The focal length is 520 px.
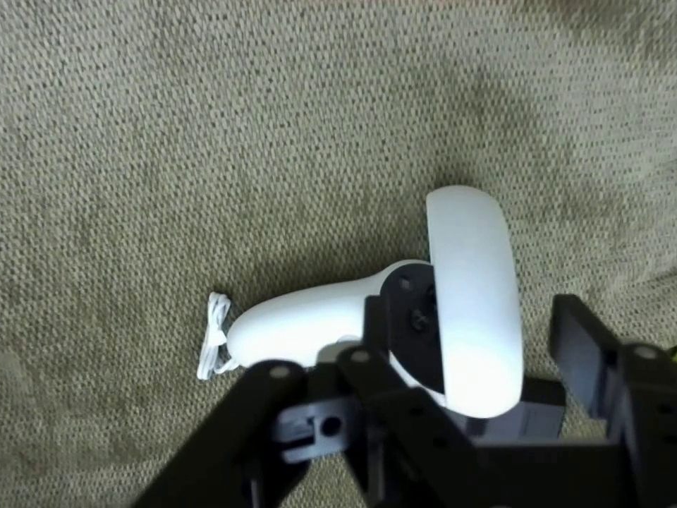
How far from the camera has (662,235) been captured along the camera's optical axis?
0.836ft

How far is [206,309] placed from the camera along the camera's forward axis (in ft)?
0.822

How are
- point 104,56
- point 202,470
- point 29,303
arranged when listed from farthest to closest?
point 29,303 → point 104,56 → point 202,470

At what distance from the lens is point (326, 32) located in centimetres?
20.8

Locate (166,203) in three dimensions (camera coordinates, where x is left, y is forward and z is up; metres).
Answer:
(0.074, 0.230, 0.022)

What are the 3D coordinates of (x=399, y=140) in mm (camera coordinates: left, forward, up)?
(-27, 223, 49)

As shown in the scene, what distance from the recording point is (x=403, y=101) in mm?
218

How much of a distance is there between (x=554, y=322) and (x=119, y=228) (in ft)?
0.601

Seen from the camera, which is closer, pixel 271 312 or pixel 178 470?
pixel 178 470

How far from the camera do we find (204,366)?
24.7 centimetres

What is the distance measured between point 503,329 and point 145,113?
16.3 centimetres

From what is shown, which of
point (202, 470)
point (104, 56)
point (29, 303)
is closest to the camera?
point (202, 470)

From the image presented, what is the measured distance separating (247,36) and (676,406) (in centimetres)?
19.1

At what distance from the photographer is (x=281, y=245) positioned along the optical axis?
9.39 inches

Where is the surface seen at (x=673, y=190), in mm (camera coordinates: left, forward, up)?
(-168, 248, 32)

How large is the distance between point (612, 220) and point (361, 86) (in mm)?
140

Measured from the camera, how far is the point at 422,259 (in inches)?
9.60

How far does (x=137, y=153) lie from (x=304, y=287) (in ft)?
0.299

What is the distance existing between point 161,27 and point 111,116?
41 mm

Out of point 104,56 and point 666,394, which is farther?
point 104,56

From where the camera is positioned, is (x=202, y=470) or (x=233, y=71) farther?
(x=233, y=71)

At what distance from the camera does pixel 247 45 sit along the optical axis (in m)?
0.209

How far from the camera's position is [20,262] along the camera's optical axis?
0.239 meters
